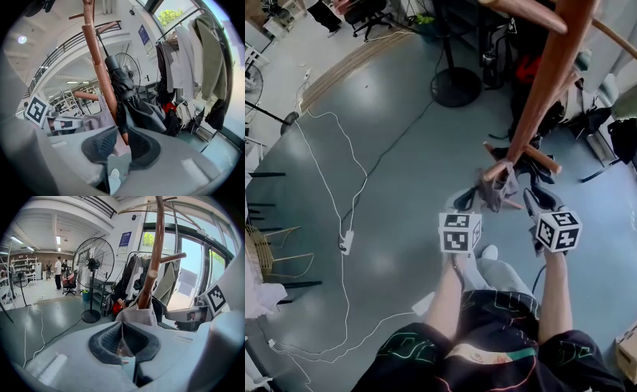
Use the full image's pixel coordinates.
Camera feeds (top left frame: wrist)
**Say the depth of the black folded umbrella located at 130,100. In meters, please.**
0.154 meters.

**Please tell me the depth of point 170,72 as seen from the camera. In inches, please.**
22.5 inches.

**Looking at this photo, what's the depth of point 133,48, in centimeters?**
167.1 centimeters.

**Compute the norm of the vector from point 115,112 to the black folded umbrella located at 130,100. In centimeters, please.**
5.7 centimeters.

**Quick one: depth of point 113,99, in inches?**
6.3 inches.

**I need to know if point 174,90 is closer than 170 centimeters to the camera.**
Yep.

